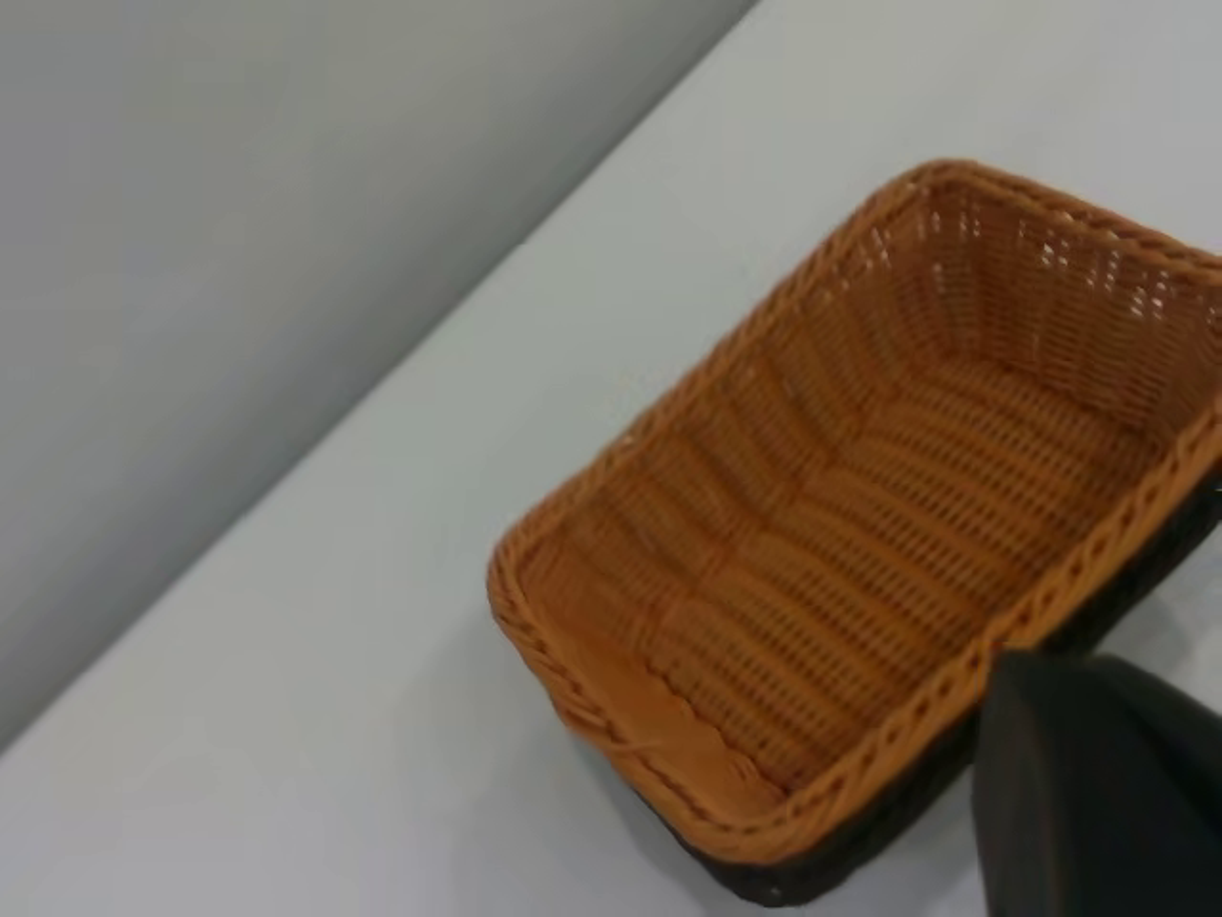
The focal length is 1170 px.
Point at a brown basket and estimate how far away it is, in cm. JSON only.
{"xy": [879, 553], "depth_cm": 53.9}
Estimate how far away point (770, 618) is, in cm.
54.0
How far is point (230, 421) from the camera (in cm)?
80.0
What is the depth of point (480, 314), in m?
0.815
